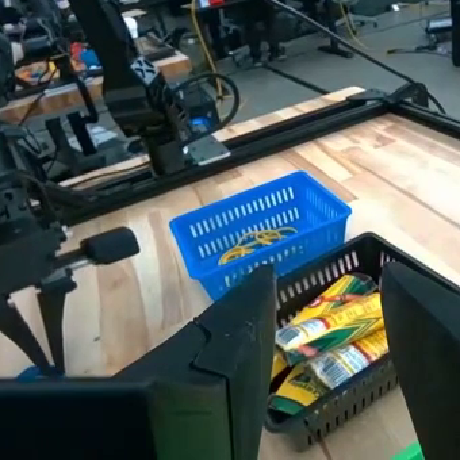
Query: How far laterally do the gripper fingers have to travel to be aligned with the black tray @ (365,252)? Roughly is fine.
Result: 5 cm right
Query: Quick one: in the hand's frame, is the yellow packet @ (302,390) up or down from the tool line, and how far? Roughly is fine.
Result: 16 cm down
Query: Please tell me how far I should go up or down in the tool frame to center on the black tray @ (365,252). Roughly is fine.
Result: 10 cm down
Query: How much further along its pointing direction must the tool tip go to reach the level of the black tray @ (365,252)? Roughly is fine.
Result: approximately 24 cm
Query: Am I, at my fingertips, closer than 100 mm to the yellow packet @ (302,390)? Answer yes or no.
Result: no
